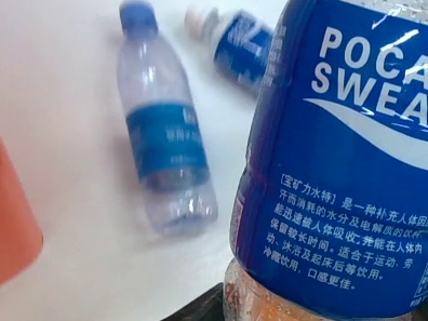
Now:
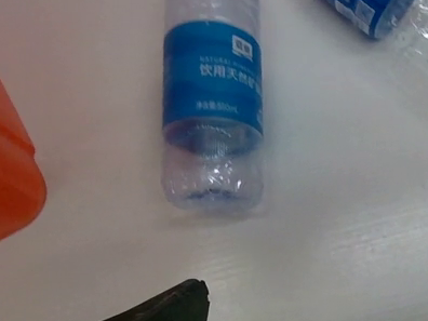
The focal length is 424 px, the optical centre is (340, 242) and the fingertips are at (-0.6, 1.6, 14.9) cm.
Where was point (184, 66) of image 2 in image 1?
[153, 134]
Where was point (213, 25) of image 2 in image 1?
[168, 104]
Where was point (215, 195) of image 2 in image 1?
[186, 219]
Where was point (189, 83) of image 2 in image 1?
[160, 145]
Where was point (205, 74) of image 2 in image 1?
[171, 139]
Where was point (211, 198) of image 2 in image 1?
[181, 222]
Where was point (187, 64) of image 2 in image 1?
[157, 133]
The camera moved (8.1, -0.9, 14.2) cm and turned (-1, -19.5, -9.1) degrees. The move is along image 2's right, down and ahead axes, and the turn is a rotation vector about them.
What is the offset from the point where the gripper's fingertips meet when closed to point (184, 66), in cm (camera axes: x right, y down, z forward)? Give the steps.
In image 1: (153, 134)
Lens distortion: small
Corrected for the turn = (153, 134) rotated by (1, 19.5, 9.1) degrees = (325, 119)
Disparity in x = 325 - 184 = 141 px
Pixels from centre = 325 - 340 = -15 px
Depth = (focal length × move right - pixels from centre × move ahead) / disparity = (424 × 8.1 - (-15) × 14.2) / 141 = (3434.4 - (-213)) / 141 = 3647.4 / 141 = 25.9 cm
Right of the camera = (x - centre x) × depth / focal length = (184 - 340) × 25.9 / 424 = -9.5 cm
Down from the camera = (y - centre y) × depth / focal length = (66 - 242) × 25.9 / 424 = -10.8 cm
From the fingertips = (right, down, depth) - fingertips = (-9.5, -10.8, 25.9) - (-0.6, 1.6, 14.9) = (-8.9, -12.4, 11.0) cm
If I closed now, would that point be between the fingertips? no
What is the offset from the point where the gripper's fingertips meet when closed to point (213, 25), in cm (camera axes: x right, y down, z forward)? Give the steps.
In image 1: (168, 104)
Lens distortion: small
Corrected for the turn = (168, 104) rotated by (1, 19.5, 9.1) degrees = (342, 92)
Disparity in x = 342 - 213 = 129 px
Pixels from centre = 342 - 340 = 2 px
Depth = (focal length × move right - pixels from centre × move ahead) / disparity = (424 × 8.1 - 2 × 14.2) / 129 = (3434.4 - 28.4) / 129 = 3406 / 129 = 26.4 cm
Right of the camera ≈ -8.0 cm
Down from the camera ≈ -13.7 cm
From the fingertips = (right, down, depth) - fingertips = (-8.0, -13.7, 26.4) - (-0.6, 1.6, 14.9) = (-7.4, -15.3, 11.5) cm
If I closed now, would that point be between the fingertips? no
